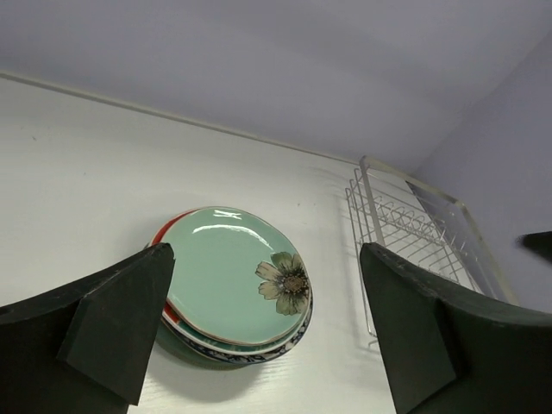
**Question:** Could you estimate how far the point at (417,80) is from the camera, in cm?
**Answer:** 80.7 cm.

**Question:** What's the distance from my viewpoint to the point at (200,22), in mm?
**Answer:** 596 mm.

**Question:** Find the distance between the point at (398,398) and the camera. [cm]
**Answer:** 10.5 cm.

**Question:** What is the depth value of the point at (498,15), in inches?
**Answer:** 28.2 in.

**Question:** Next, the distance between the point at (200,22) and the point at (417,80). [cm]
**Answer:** 51.8 cm.

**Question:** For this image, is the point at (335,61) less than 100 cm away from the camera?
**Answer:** Yes.

